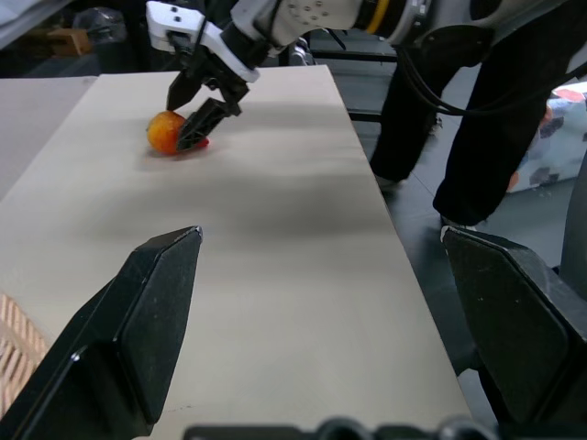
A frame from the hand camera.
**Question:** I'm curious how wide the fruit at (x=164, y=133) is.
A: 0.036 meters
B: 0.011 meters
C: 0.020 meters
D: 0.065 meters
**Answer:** A

